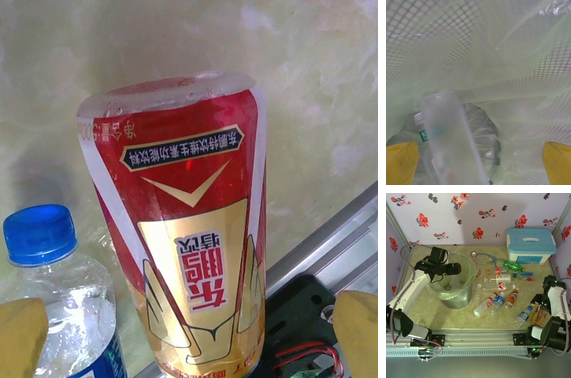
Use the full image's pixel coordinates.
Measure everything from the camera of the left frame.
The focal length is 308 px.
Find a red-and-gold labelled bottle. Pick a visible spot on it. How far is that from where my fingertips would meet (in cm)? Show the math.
Where the fingertips would meet: at (189, 309), depth ~ 9.3 cm
Red-and-gold labelled bottle: at (186, 228), depth ~ 10.7 cm
Forward = object depth - fingertip depth = 10.7 - 9.3 = 1.4 cm
Right of the fingertips ~ -0.1 cm
Down from the fingertips ~ -2.3 cm
Total distance = sqrt(forward**2 + right**2 + down**2) = sqrt(1.4**2 + (-0.1)**2 + (-2.3)**2) = 2.7 cm
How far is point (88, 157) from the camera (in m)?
0.102
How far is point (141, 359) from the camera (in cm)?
22.3
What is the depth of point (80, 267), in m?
0.167
